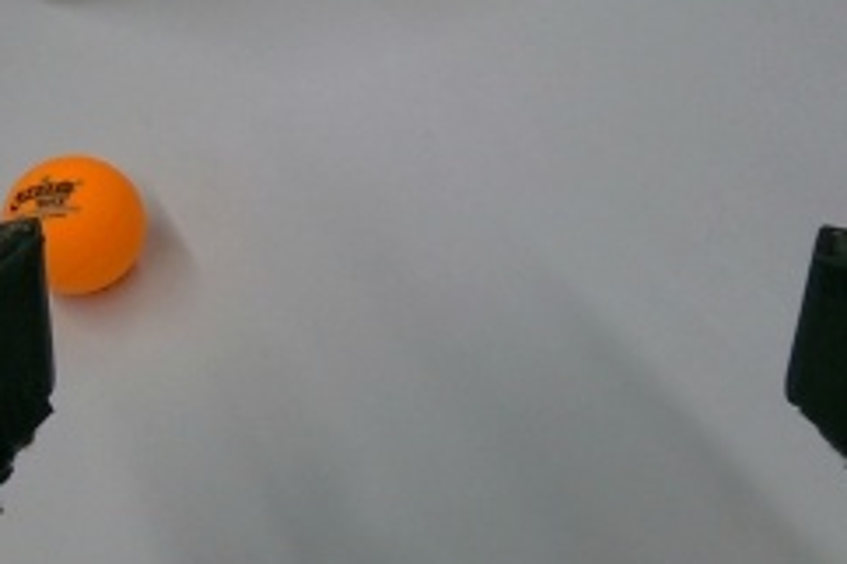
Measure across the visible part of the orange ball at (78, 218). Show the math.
Physical size ≈ 3.7 cm
Endpoints: (41, 165), (118, 274)
Size in the image = √((118 - 41)² + (274 - 165)²) = 133 px
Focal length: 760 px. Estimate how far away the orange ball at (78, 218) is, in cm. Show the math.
Depth = focal length · physical size / size in the image = 760 · 3.7 / 133 = 21.1 cm
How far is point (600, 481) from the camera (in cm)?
19.5
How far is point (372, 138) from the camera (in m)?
0.278
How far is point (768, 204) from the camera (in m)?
0.261
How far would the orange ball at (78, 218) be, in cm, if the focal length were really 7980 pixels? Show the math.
Depth = focal length · physical size / size in the image = 7980 · 3.7 / 133 = 222.0 cm
